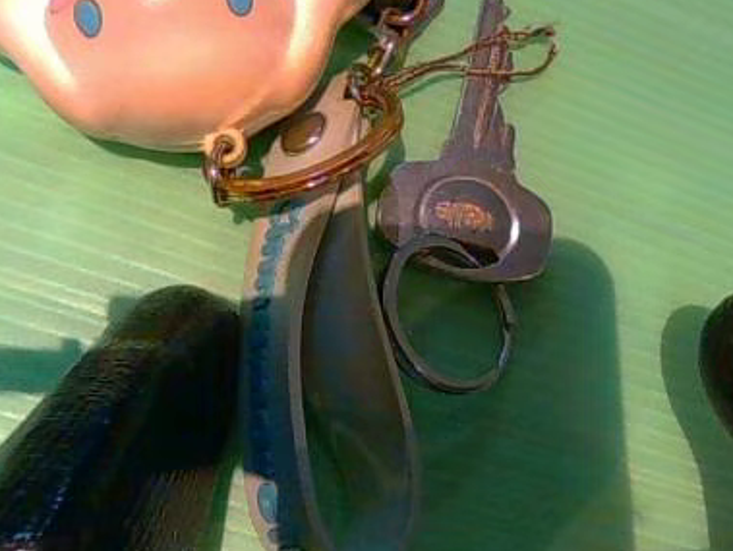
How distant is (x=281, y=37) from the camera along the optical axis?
0.344 feet

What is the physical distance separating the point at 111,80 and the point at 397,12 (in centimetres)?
4.8

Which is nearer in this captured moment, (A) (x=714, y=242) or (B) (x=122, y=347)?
(B) (x=122, y=347)

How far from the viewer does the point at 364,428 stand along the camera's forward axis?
9.8cm

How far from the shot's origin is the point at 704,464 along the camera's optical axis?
0.115m

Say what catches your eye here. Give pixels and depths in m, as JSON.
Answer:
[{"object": "cream bunny charm", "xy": [159, 2], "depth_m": 0.100}, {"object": "grey strap", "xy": [323, 399], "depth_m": 0.102}]

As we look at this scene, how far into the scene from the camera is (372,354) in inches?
4.06

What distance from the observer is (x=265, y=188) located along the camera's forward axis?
4.24 inches

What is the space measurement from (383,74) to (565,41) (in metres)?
0.037

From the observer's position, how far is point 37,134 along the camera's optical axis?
11.6 centimetres

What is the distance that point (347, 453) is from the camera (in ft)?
0.318

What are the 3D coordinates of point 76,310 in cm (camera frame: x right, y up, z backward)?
(-3.8, -0.5, -10.7)

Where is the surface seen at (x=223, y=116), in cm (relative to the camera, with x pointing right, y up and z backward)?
(-1.9, 2.1, -10.6)

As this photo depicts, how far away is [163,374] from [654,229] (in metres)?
0.084

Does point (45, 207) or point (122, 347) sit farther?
point (45, 207)

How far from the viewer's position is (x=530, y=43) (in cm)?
13.4

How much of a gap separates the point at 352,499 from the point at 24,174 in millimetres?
65

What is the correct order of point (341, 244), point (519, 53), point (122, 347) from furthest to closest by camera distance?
point (519, 53)
point (341, 244)
point (122, 347)
